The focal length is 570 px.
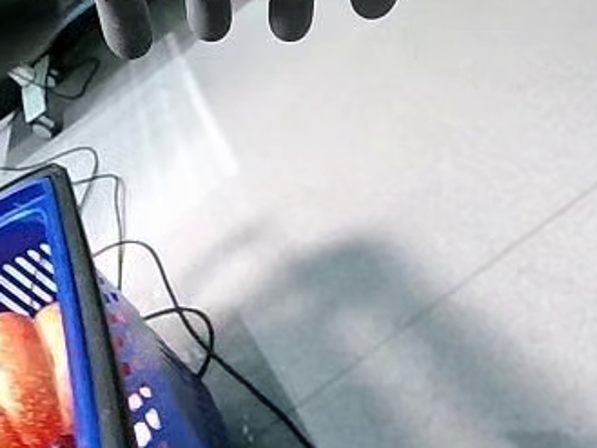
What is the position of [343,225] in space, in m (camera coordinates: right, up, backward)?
(0.063, -0.002, -0.810)

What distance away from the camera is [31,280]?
536 millimetres

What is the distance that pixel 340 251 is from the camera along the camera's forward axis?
0.788 meters

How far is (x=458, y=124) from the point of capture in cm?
82.0

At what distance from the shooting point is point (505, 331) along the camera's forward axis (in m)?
0.635

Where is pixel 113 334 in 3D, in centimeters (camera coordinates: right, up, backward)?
(-10.1, -6.0, -31.1)

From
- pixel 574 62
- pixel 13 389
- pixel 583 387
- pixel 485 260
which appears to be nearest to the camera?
pixel 13 389

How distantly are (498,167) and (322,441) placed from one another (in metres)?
0.399

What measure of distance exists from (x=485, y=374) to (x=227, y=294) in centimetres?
37.1

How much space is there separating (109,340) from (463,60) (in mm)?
754

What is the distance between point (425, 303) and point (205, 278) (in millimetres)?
347

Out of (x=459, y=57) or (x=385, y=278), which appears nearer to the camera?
(x=385, y=278)

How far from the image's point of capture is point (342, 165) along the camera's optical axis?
881 mm

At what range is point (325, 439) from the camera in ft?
2.126

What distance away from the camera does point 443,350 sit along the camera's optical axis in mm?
649

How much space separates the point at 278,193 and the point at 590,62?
471 millimetres

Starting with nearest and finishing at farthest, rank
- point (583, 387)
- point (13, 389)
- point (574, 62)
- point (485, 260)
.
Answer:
point (13, 389) < point (583, 387) < point (485, 260) < point (574, 62)

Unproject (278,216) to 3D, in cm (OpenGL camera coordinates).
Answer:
(-3.1, 1.1, -88.2)

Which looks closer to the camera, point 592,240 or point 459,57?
point 592,240

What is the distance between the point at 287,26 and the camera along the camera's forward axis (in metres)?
0.192

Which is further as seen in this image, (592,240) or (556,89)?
(556,89)

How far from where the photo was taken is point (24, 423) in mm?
419
